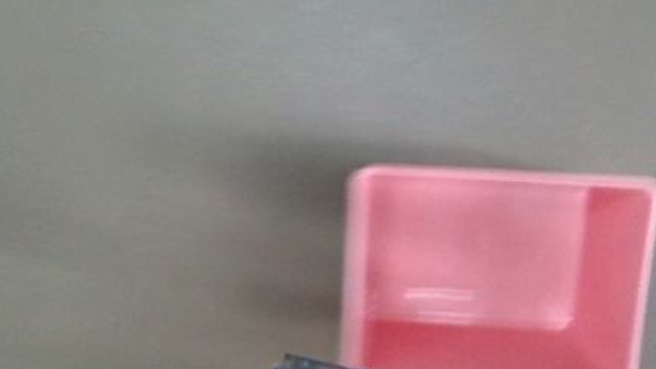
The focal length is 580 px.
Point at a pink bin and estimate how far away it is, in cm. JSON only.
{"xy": [494, 281], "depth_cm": 34.9}
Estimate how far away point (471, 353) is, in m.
0.323
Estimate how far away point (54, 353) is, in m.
0.368
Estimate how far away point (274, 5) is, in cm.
32.9
